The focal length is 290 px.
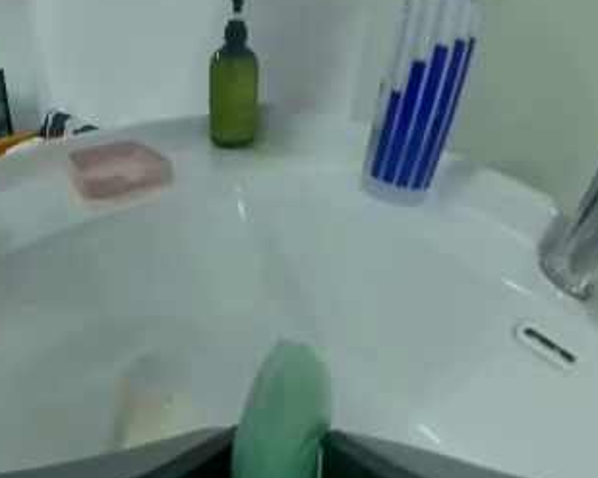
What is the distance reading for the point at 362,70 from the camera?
1.025 ft

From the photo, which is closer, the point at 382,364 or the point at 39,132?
the point at 382,364

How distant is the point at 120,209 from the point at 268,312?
6.33 inches

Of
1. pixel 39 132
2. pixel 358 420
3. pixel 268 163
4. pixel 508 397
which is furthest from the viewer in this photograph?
pixel 39 132

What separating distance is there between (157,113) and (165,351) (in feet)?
2.02

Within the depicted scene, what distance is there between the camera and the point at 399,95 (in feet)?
0.65

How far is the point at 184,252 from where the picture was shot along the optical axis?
0.841 ft

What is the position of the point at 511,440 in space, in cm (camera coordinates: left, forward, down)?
(-16.9, 16.3, 14.9)

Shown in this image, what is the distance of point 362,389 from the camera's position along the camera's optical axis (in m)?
0.23

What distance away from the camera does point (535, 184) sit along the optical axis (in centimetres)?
34.2

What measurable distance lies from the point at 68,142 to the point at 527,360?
19.33 inches

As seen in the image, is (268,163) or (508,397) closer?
(508,397)

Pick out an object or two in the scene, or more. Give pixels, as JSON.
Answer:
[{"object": "pale bar", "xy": [153, 413]}]

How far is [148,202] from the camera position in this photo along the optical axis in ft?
0.74

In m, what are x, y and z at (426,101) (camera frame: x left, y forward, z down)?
(-0.089, 0.192, -0.099)

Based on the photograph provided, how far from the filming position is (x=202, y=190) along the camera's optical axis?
0.26 meters

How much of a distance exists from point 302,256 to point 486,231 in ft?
0.53

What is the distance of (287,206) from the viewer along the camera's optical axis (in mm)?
262
